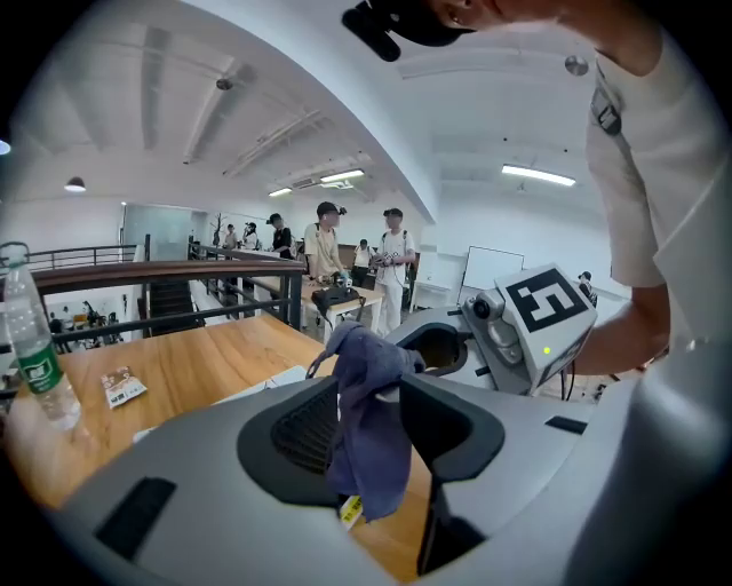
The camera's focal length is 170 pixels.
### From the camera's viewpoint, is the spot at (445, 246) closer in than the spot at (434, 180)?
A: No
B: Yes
A: No

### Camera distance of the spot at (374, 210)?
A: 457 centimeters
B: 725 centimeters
A: 457 centimeters

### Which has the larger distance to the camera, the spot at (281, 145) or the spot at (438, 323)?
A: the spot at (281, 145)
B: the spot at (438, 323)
A: the spot at (281, 145)

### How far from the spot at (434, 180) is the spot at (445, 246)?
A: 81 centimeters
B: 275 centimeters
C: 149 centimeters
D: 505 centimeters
C: 149 centimeters

